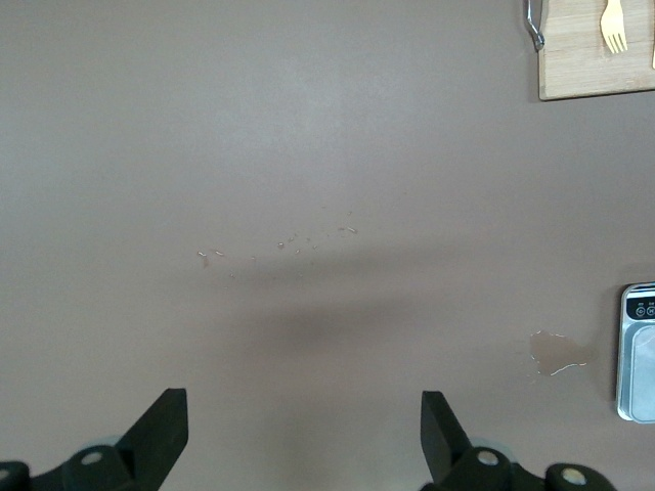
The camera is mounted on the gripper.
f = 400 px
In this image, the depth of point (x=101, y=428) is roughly 0.585 m.
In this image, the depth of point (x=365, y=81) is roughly 0.491 m.
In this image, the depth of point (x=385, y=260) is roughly 0.537 m.
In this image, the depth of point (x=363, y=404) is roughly 0.580 m.
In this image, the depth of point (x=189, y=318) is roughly 0.552 m.
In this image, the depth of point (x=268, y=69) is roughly 0.487 m.
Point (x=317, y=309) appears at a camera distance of 0.550 m.
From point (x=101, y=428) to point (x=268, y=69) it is 0.564 m.
